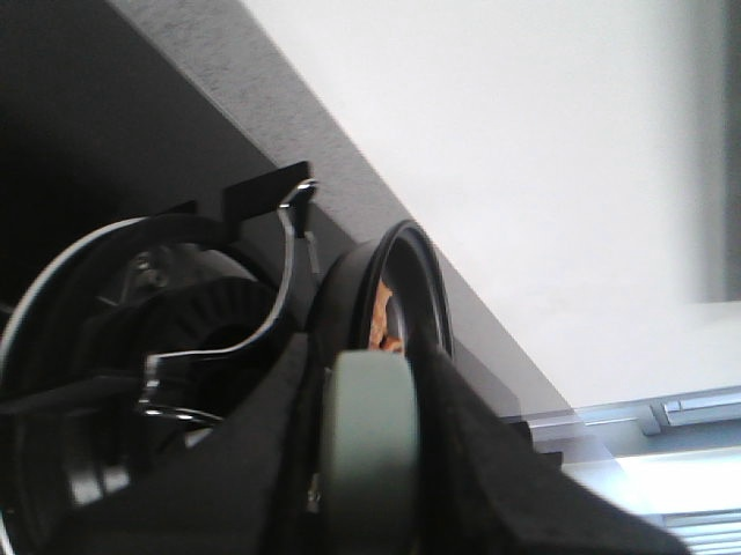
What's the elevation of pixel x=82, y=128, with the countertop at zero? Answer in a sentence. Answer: It's 0 millimeters up.
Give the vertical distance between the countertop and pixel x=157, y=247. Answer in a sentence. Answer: It's 17 millimeters up.
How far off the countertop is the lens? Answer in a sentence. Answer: It's 197 millimeters up.
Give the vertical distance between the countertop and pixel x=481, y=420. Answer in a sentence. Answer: It's 169 millimeters up.
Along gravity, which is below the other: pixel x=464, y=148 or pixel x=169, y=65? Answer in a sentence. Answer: It's pixel x=169, y=65.
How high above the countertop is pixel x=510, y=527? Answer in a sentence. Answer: Its height is 178 millimeters.
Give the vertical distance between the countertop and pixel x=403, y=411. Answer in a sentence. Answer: It's 155 millimeters up.
